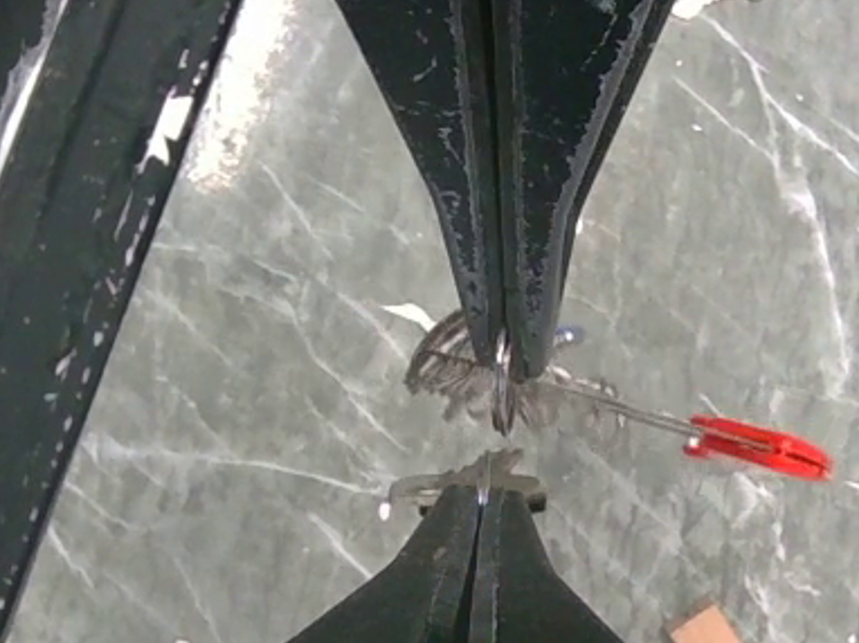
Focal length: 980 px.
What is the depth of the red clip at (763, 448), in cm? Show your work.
Actual size ≈ 6.4 cm
Edges: (699, 435), (831, 462)
Size in the image = sqrt((831 - 699)^2 + (462 - 435)^2) = 135 px
Distance = focal length * actual size / size in the image = 980 * 6.4 / 135 = 46.5 cm
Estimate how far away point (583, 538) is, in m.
0.44
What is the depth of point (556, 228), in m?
0.14
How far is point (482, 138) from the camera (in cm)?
12.8
